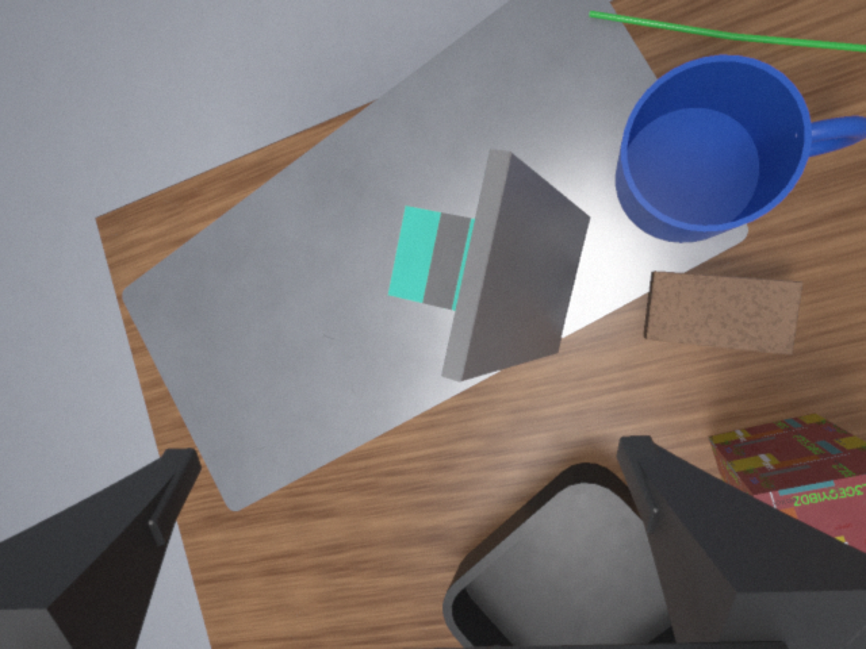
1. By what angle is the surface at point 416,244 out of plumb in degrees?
Around 90 degrees
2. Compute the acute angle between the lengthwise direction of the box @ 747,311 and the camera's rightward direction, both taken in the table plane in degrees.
Around 5 degrees
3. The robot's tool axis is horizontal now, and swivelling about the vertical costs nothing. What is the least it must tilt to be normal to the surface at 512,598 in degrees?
Around 90 degrees
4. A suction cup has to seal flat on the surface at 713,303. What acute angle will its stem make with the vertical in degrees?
Around 0 degrees
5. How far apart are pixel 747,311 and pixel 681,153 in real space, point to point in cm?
Around 10.6 centimetres
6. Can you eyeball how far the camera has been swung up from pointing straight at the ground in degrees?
Around 17 degrees
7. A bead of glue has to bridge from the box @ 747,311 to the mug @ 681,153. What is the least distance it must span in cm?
Around 1.9 centimetres
